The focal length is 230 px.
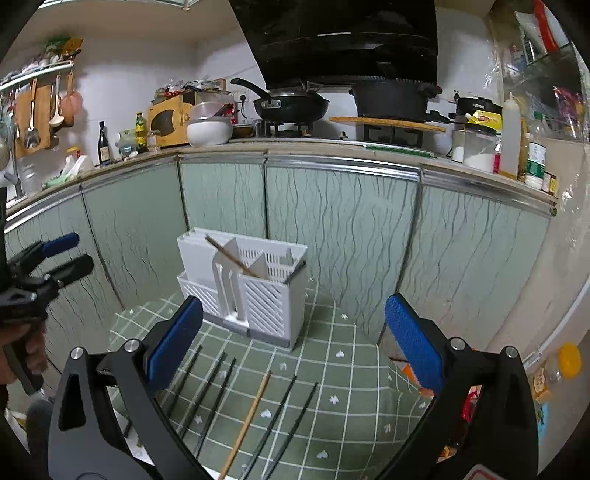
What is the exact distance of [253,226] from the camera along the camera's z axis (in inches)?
31.11

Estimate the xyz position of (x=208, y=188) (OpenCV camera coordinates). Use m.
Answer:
(-0.326, -0.185, 0.824)

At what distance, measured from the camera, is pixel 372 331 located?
2.371ft

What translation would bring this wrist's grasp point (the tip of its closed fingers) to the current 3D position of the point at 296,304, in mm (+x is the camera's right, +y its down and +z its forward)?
(5, 74, 224)

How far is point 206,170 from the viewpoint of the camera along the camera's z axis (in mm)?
794

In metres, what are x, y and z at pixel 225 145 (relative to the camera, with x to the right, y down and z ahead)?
(-0.236, -0.317, 0.729)

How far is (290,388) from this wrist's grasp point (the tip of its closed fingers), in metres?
0.28

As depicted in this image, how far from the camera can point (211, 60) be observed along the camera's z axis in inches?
46.39

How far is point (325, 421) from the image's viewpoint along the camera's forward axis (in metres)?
0.26

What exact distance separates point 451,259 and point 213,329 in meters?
0.61

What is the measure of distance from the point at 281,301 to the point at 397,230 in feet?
1.28

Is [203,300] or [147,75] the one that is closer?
[203,300]

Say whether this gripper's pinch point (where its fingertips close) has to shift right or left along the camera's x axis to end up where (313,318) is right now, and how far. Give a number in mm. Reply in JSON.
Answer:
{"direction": "right", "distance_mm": 45}

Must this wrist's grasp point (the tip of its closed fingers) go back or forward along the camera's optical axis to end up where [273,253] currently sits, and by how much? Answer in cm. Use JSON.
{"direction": "forward", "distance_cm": 26.5}

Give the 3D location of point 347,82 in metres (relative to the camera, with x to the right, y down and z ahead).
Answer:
(0.269, -0.755, 0.911)

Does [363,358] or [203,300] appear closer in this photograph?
[363,358]

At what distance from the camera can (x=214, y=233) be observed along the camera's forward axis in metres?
0.42

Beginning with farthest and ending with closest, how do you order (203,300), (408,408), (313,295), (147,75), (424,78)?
(147,75), (424,78), (313,295), (203,300), (408,408)

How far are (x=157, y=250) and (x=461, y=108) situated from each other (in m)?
1.38

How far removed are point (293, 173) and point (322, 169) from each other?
0.09 metres

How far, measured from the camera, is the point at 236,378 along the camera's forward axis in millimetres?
326

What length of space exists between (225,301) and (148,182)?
2.176 feet

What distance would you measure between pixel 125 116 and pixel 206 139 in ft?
2.58

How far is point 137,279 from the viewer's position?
77.3cm

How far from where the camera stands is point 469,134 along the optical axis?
429 mm

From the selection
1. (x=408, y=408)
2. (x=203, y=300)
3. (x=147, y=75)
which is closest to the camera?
(x=408, y=408)

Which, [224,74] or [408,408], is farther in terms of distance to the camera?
[224,74]
